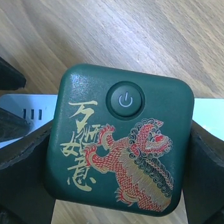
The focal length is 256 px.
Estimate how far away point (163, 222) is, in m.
0.20
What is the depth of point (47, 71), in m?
0.22
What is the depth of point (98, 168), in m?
0.10
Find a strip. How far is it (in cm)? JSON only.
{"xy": [212, 117], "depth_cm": 16.6}
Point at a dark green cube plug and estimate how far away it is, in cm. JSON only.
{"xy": [122, 136], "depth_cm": 10.1}
